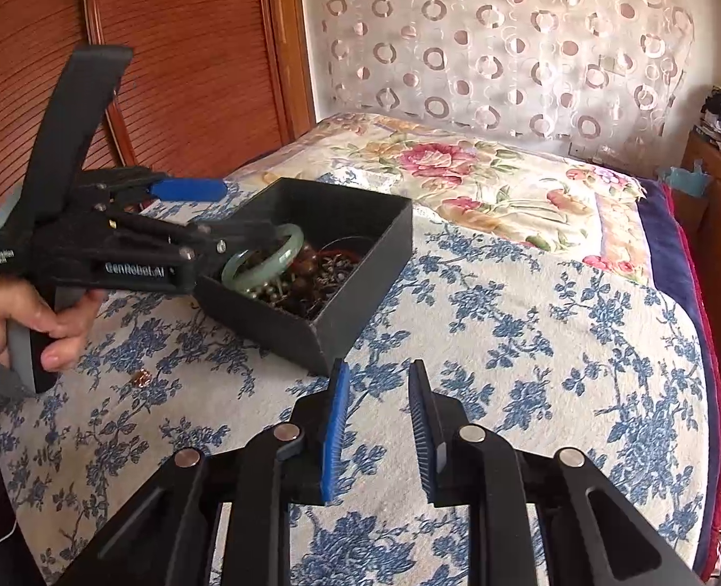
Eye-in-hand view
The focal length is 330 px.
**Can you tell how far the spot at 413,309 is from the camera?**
Approx. 9.1 in

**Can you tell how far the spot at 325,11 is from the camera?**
Approx. 61.2 in

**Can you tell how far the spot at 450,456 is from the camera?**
Approx. 3.0 in

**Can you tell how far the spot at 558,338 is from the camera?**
Approx. 7.8 in

